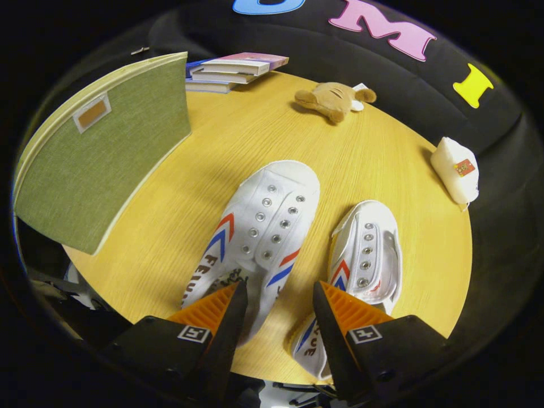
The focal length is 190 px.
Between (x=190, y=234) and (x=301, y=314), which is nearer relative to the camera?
(x=301, y=314)

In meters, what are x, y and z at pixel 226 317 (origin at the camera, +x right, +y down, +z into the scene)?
(-0.027, 0.074, 0.085)

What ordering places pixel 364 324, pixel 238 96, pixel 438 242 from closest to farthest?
pixel 364 324, pixel 438 242, pixel 238 96

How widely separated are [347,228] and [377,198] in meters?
0.123

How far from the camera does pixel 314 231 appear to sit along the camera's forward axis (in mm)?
231

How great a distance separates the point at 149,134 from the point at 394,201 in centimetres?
39.1

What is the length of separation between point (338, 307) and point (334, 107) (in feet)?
1.286

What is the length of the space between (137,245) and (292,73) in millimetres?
764

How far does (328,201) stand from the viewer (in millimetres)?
255

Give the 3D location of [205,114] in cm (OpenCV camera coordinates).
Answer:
(-13.8, -21.0, 32.2)

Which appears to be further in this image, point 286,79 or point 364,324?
point 286,79

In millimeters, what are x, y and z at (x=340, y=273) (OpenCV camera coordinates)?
(64, 75, 155)

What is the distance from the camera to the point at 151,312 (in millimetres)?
150

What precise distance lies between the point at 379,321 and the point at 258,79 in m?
0.644

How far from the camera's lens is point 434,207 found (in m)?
0.275

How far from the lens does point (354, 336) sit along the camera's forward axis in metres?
0.056

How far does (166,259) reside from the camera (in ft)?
0.616

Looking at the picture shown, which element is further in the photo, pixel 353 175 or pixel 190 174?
pixel 353 175

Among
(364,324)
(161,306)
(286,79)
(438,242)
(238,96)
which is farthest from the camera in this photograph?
(286,79)

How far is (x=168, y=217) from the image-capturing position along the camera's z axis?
21.3cm

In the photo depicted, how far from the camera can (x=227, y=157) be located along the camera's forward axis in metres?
0.274

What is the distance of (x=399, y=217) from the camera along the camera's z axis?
0.825 feet

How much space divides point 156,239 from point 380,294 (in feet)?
0.855
